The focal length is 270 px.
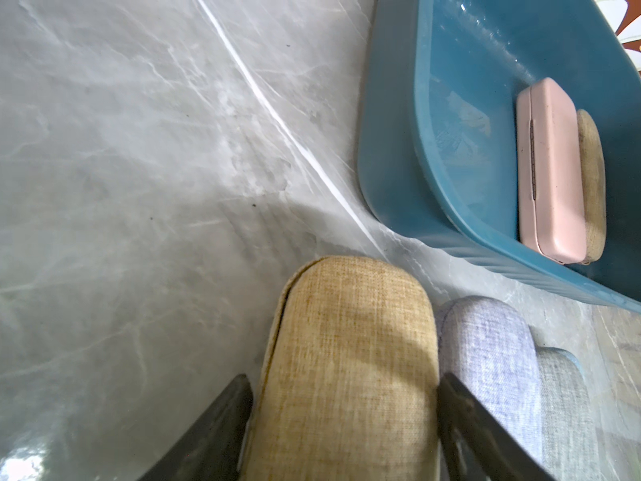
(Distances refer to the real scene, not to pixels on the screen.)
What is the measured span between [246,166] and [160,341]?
0.084 metres

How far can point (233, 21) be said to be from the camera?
14.9 cm

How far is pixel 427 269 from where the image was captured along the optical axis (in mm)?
189

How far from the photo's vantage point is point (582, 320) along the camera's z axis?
11.26 inches

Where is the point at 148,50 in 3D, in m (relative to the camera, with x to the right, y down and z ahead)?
(-0.078, -0.081, 0.130)

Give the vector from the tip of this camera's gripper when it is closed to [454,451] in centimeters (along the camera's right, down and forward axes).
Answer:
(3.3, 1.2, -1.4)

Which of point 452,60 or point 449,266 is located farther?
point 452,60

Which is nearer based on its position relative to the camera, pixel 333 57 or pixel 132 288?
pixel 132 288

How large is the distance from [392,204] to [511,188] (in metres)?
0.181

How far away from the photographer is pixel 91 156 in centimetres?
11.7

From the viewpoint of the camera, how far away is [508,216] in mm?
235

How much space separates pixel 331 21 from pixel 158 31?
10.4cm

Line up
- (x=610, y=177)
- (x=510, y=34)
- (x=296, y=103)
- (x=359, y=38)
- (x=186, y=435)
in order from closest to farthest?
(x=186, y=435) < (x=296, y=103) < (x=359, y=38) < (x=510, y=34) < (x=610, y=177)

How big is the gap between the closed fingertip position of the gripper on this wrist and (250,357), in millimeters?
56

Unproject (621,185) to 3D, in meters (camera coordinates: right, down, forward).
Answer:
(0.345, -0.059, 0.278)

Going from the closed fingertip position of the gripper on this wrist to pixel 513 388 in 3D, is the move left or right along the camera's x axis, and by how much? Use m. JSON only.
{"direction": "right", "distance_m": 0.073}

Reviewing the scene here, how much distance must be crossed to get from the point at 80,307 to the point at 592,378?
1.477 feet

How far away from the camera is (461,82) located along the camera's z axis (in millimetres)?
224

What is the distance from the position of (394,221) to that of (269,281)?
7.4 cm

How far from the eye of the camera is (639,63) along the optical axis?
1.638 feet

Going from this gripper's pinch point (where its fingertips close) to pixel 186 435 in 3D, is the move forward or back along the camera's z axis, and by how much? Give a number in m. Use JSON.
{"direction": "back", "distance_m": 0.024}

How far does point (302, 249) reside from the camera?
15.0 cm

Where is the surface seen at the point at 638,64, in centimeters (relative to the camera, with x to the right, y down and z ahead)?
(66.6, -34.5, 50.2)

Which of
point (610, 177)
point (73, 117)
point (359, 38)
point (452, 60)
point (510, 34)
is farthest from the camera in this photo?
point (610, 177)

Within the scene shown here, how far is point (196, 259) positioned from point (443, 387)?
11.2 centimetres

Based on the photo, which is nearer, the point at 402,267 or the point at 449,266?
the point at 402,267

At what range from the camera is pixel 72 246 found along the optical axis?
0.111 metres
